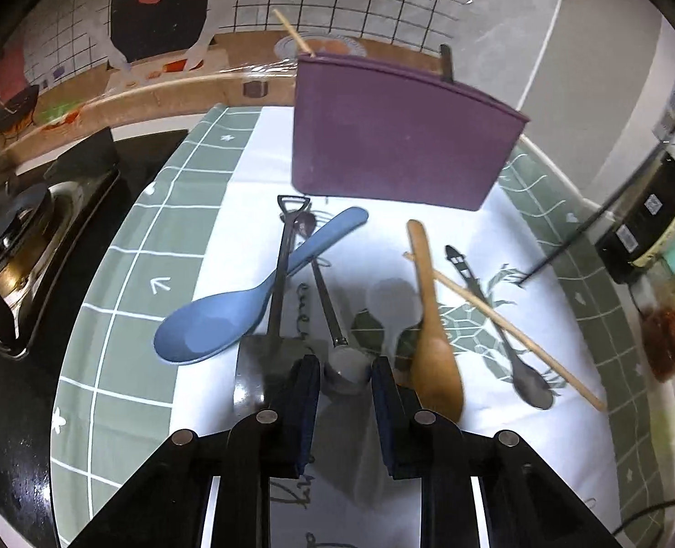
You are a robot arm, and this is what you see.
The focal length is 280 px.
The camera is separated from the mat @ 129,274 by 14.2 cm.
By my estimate, the spot at 291,112 is 31.5 cm from the camera.
By my estimate, the spot at 124,241 is 15.6 cm from the camera.
distance from the black spoon @ 511,347 to the white spoon @ 345,362 is roughly 11.6 cm
The distance from the camera to the blue spoon @ 233,306 comes out to 14.0 cm.
The camera depth at the purple utensil holder @ 402,133 is 17.4 cm.
Looking at the white spoon @ 345,362 and the black spoon @ 511,347, what sits nearer the lens is the white spoon.
